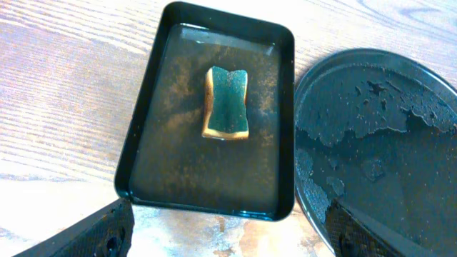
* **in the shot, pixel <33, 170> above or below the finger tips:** above
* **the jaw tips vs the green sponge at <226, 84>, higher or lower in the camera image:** lower
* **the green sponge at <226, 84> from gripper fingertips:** 21.7 centimetres
